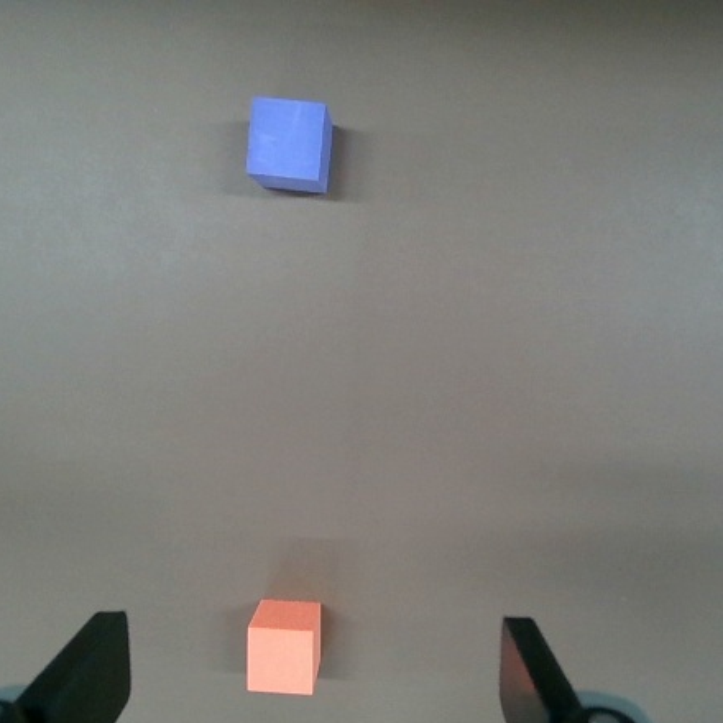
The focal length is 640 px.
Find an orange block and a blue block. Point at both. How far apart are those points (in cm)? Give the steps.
Orange block: pixel (286, 625), depth ~ 58.5 cm
Blue block: pixel (290, 130), depth ~ 50.7 cm
Offset in the image plane ~ 42.4 cm
Depth offset = 58.5 - 50.7 = 7.8 cm
Distance = sqrt(offset in the image plane**2 + depth offset**2) = sqrt(42.4**2 + 7.8**2) = 43.1 cm
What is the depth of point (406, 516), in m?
0.61
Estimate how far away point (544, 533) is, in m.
0.60
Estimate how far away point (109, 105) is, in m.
0.56
